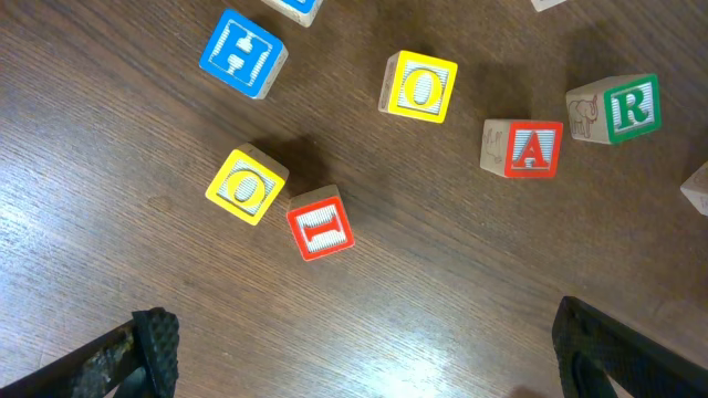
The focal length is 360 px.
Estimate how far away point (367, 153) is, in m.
0.21
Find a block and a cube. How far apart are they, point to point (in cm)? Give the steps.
Block: pixel (418, 77), depth ≈ 17.7 cm
Cube: pixel (613, 105), depth ≈ 18.8 cm
Offset in the image plane ≈ 10.6 cm
Depth offset = 18.8 − 17.7 = 1.1 cm
Straight-line distance = √(offset in the image plane² + depth offset²) = √(10.6² + 1.1²) = 10.7 cm
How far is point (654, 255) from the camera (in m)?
0.25
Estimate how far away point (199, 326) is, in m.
0.23
